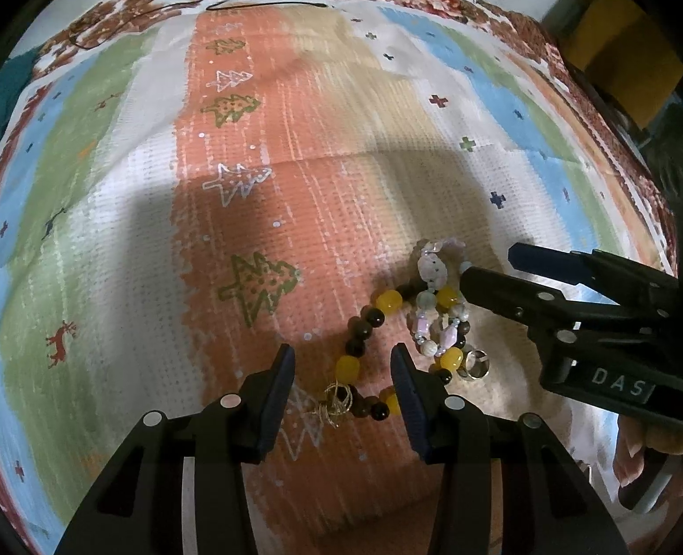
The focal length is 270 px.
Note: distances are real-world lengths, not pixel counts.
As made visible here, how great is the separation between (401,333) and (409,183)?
0.101m

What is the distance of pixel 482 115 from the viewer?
0.224 metres

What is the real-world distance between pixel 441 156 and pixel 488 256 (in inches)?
3.47

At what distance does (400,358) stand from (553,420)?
16.1 centimetres

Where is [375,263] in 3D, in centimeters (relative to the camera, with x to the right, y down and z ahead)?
(1.9, -0.8, 15.0)

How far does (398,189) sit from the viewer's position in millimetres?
170

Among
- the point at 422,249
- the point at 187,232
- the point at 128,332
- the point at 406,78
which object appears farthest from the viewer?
the point at 406,78

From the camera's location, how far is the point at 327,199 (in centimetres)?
15.6

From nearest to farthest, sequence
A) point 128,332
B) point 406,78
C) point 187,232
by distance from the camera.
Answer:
point 128,332
point 187,232
point 406,78

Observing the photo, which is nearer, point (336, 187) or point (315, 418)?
point (315, 418)

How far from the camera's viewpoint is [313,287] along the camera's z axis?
13.9cm

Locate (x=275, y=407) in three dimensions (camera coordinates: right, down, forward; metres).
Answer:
(-0.022, 0.043, 0.081)

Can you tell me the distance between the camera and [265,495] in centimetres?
9.7

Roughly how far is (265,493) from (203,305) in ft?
0.330

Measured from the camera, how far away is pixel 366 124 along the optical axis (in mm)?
184

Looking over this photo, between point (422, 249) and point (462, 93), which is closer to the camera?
point (422, 249)

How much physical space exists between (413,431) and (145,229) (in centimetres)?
16.7

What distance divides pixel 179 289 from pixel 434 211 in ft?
0.532

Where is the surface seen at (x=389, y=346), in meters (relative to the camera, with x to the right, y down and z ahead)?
(0.025, 0.036, 0.138)

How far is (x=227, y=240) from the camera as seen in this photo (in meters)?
0.137

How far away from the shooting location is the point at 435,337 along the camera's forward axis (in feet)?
0.472

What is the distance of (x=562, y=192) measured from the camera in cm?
22.6

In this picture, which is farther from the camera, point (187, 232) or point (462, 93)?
point (462, 93)
